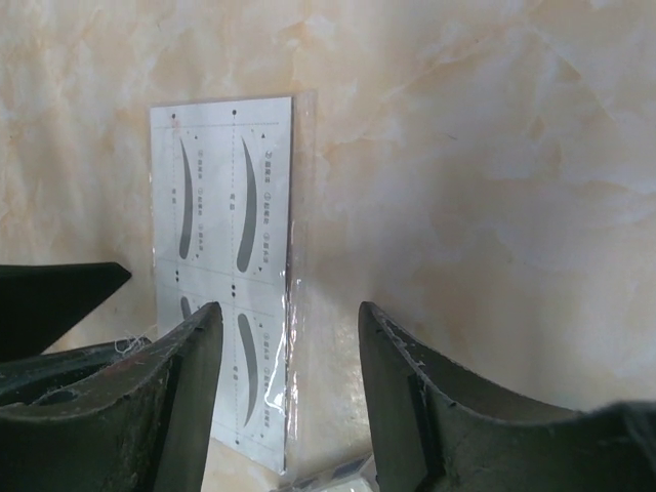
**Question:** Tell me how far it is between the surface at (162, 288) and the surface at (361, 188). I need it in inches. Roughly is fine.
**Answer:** around 5 inches

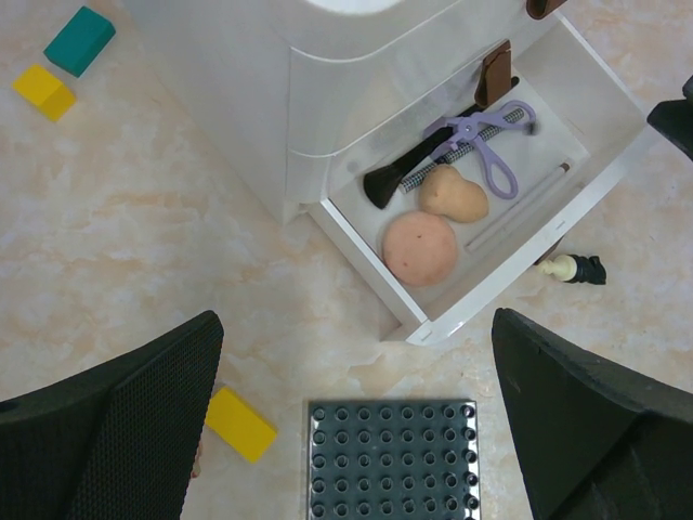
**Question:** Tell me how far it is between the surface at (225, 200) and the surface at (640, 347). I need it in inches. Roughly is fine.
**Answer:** around 14 inches

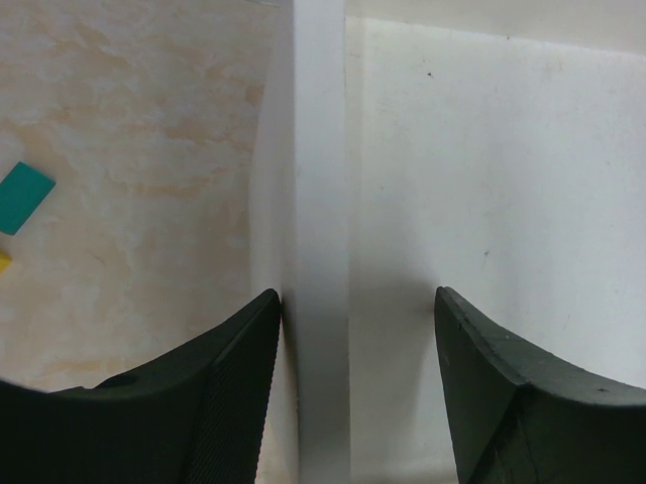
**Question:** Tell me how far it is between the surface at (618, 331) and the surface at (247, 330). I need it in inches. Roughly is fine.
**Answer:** around 6 inches

